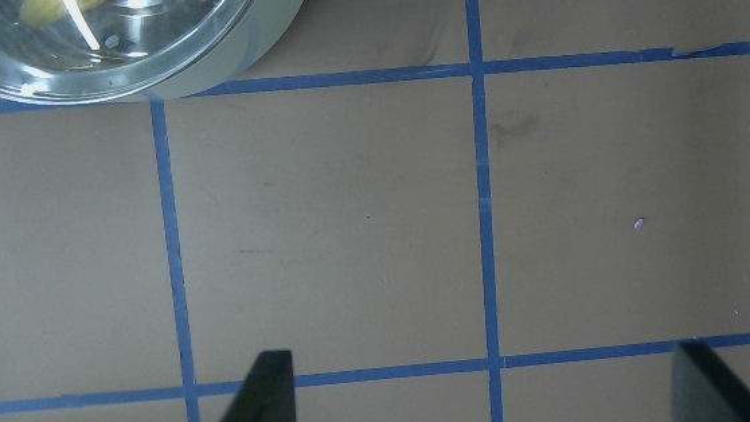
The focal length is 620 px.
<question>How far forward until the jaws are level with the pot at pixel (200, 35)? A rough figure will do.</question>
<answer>Roughly 19 centimetres</answer>
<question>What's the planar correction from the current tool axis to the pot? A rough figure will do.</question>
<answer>Left 14 centimetres and up 9 centimetres</answer>
